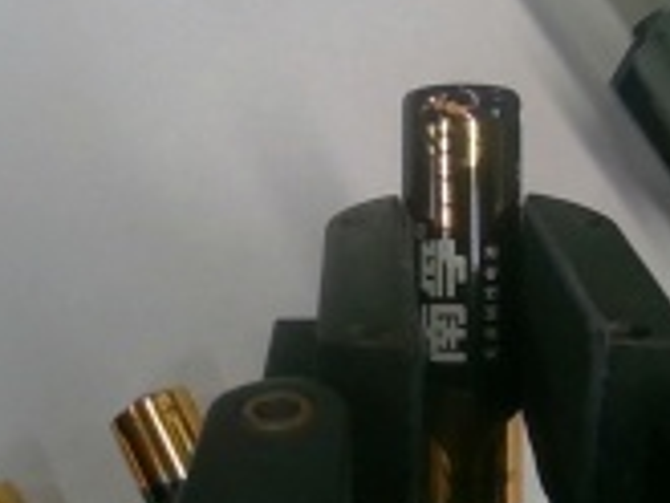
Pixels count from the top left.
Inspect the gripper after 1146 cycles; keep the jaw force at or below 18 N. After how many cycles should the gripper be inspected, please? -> 1146 cycles
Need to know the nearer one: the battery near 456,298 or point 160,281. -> the battery near 456,298
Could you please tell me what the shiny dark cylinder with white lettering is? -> A battery
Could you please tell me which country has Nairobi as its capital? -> Kenya
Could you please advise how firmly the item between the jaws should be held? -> Gently but securely, without crushing it
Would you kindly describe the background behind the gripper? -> It is mostly a plain, pale grey surface.
